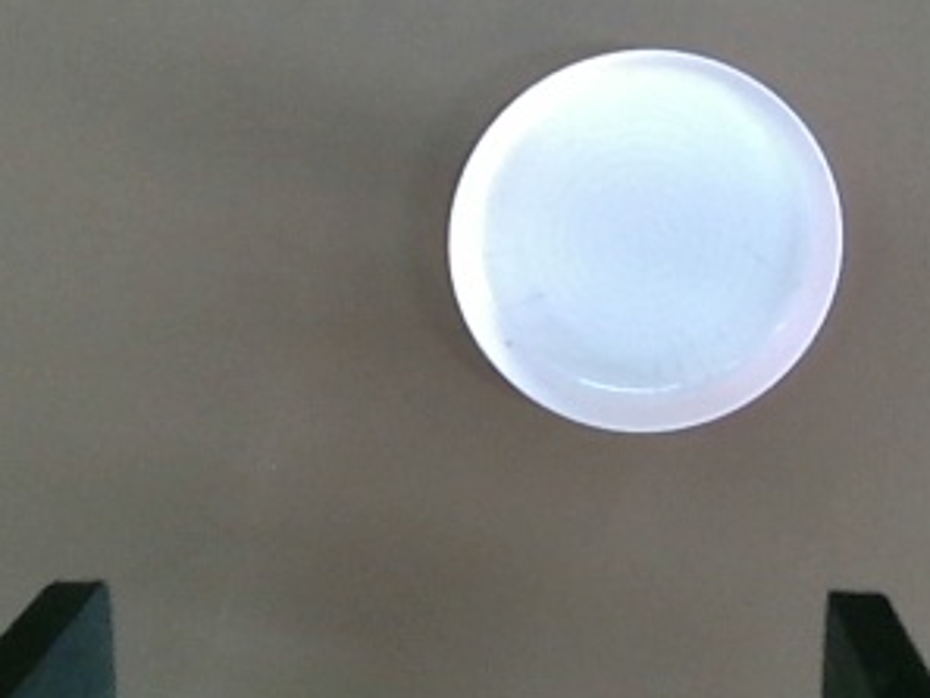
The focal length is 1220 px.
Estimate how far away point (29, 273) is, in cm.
58.9
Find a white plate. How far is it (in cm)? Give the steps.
Pixel: (646, 242)
Edges: (452, 241), (840, 241)
Size in the image = 840 − 452 = 388 px
Physical size ≈ 18.4 cm
Distance = focal length × physical size ÷ size in the image = 1220 × 18.4 ÷ 388 = 57.9 cm
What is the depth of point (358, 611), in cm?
62.6
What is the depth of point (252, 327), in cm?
59.6
